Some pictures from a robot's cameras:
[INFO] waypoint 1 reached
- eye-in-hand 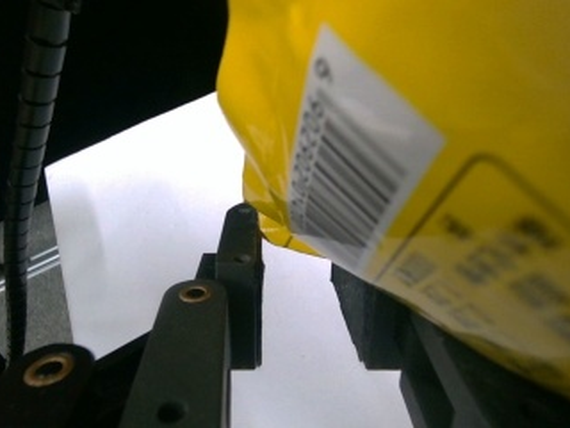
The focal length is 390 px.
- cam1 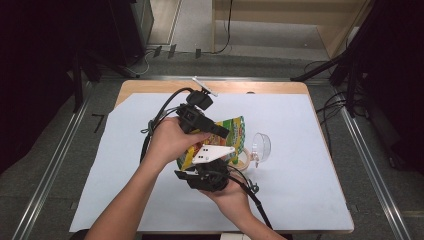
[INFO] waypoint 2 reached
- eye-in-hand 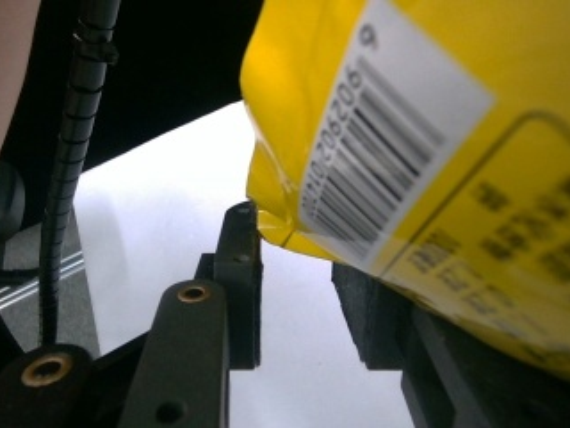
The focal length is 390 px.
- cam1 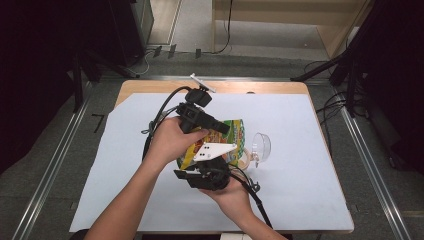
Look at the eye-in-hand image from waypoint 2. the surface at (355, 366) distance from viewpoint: 0.21 m
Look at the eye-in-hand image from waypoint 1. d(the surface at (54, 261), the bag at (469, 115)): 1.30 m
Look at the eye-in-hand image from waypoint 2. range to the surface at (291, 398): 0.21 m
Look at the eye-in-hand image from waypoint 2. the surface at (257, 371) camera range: 0.22 m
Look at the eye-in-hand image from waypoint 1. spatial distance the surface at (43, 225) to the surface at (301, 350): 1.29 m
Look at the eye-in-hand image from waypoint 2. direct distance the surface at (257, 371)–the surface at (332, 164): 0.19 m
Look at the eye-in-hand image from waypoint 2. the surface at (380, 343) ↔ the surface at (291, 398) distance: 0.15 m
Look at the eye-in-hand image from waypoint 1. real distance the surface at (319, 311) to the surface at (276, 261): 0.04 m
